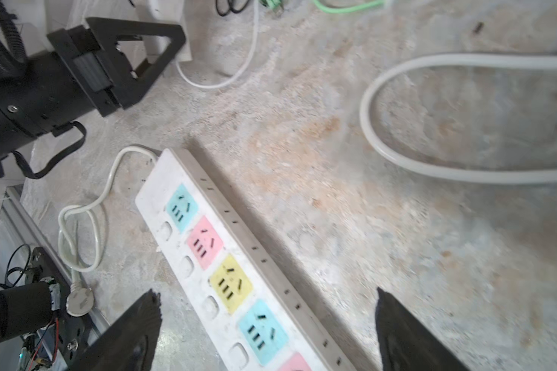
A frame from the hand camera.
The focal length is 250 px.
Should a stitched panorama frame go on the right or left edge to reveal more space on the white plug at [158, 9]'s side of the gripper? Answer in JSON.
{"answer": "left"}

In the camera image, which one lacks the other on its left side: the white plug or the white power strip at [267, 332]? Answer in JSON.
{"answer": "the white plug"}

